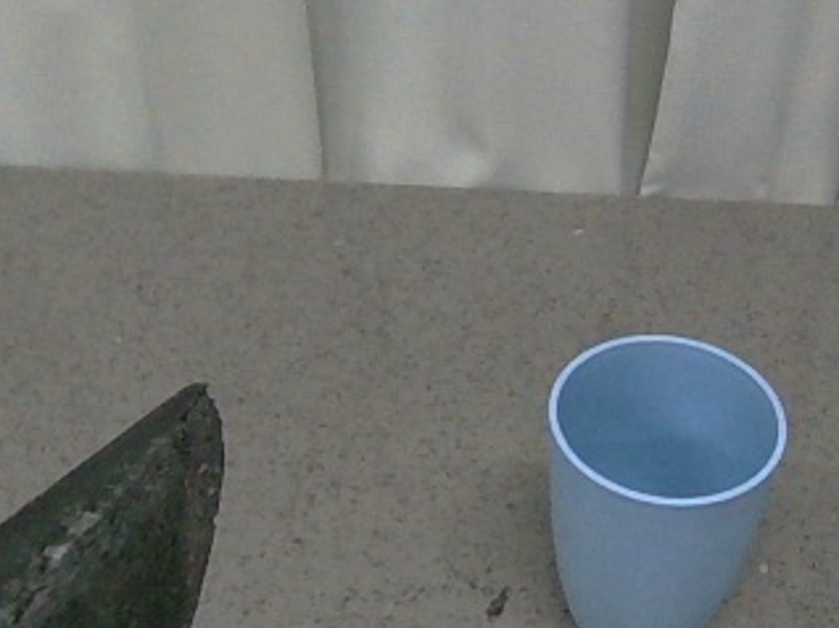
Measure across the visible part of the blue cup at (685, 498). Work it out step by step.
Real size ≈ 6.9 cm
Edge pixels: (552, 498), (766, 498)
Size in pixels = 766 - 552 = 214 px
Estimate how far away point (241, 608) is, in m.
0.398
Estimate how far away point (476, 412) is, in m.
0.494
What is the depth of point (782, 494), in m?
0.462
